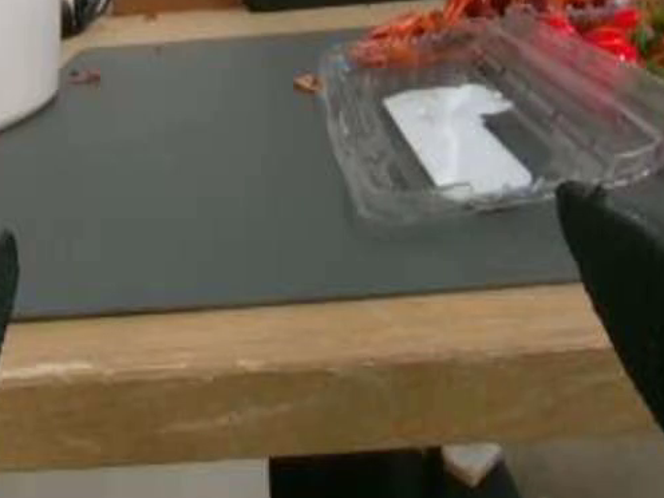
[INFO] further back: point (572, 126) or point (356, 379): point (572, 126)
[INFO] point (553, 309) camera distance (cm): 18.9
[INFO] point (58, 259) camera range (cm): 21.6
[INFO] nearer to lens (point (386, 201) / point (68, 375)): point (68, 375)
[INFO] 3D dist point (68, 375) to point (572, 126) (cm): 21.6
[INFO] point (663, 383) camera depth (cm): 10.1
